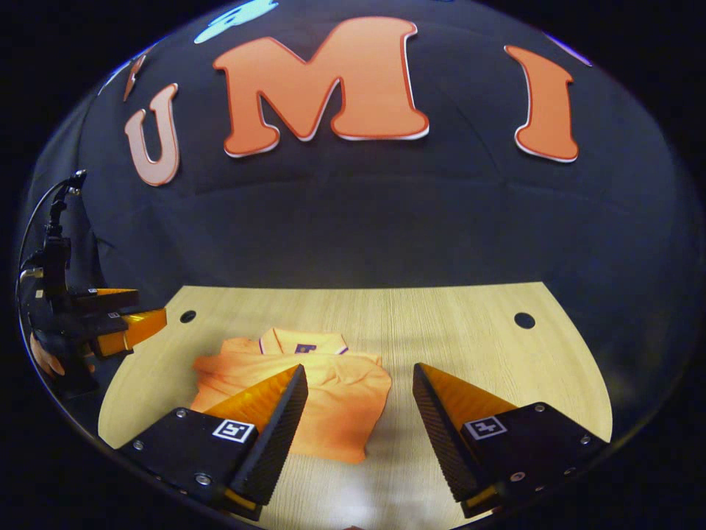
Along the camera's viewing axis, how much farther is the pale wooden table at 470,331 than the orange collared polo shirt at 340,405? Answer in a sentence. In this image, the pale wooden table at 470,331 is behind the orange collared polo shirt at 340,405 by roughly 11.1 cm.
Which one is farther, camera-wise: the point at 170,268 or the point at 362,347? Answer in a sentence. Of the point at 170,268 and the point at 362,347, the more distant from the viewpoint is the point at 170,268.
Is the point at 538,175 at a shallower depth than the point at 188,166? yep
distance from the pale wooden table at 470,331 to the orange collared polo shirt at 340,405? Answer in a sentence. The distance from the pale wooden table at 470,331 to the orange collared polo shirt at 340,405 is 28.6 cm.
Is the separation between the point at 259,354 and the camera under 25 cm? nope
How far back from the lens is the point at 454,333? Answer in a sentence. In this image, the depth of the point at 454,333 is roughly 40.6 cm.
